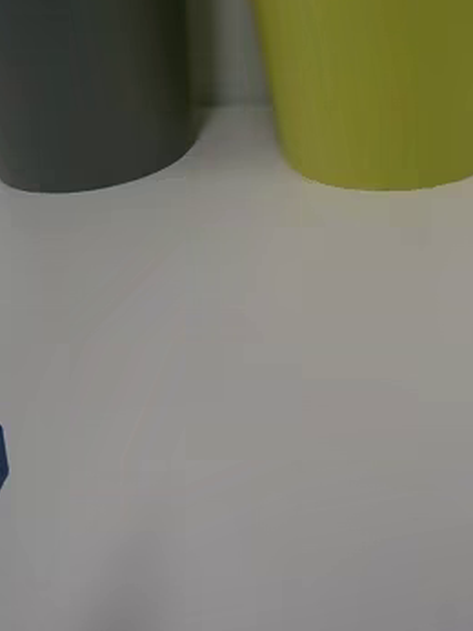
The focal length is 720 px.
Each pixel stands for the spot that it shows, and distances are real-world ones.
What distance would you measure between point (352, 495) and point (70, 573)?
9.9cm

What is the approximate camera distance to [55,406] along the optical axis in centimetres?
32.0

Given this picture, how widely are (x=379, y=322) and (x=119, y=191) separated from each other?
9.10 inches

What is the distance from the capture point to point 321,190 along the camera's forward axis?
0.459m

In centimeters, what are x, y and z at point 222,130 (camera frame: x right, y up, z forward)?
(-1.1, 15.0, 56.5)

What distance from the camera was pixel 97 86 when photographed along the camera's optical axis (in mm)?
451

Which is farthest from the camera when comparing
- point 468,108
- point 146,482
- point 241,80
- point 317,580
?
point 241,80

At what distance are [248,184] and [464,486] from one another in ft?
0.903

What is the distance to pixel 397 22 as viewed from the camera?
37.6 cm

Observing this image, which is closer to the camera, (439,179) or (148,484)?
(148,484)

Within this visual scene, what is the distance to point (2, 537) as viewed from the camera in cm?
26.7

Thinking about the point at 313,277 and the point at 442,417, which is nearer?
the point at 442,417

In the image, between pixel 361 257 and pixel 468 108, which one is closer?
pixel 361 257

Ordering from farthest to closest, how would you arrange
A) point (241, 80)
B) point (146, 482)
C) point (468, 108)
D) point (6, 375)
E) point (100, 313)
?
point (241, 80)
point (468, 108)
point (100, 313)
point (6, 375)
point (146, 482)

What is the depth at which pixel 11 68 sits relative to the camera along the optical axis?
17.18 inches

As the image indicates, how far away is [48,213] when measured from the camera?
0.477 m

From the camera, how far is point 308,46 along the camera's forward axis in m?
0.407

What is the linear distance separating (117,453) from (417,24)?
0.897 ft

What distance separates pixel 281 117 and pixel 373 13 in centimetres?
11.5

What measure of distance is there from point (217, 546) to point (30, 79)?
1.048 feet

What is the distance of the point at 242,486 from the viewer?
27.1 centimetres

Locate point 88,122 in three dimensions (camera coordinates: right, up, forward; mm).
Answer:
(-98, 128, 465)

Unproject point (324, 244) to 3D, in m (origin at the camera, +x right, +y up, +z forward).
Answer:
(0.050, 0.041, 0.402)
